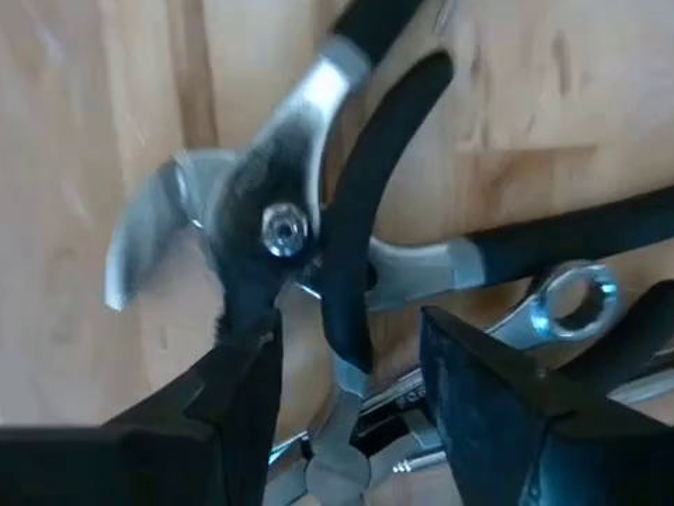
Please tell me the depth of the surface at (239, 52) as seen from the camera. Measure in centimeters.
11.1 centimeters.
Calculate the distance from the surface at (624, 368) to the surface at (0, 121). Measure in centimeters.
17.2 centimeters.
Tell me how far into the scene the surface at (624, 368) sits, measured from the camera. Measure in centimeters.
12.2 centimeters.
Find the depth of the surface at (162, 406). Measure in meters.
0.059 meters.
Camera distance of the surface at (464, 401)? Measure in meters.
0.089 meters.
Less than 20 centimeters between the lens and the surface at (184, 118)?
Yep.
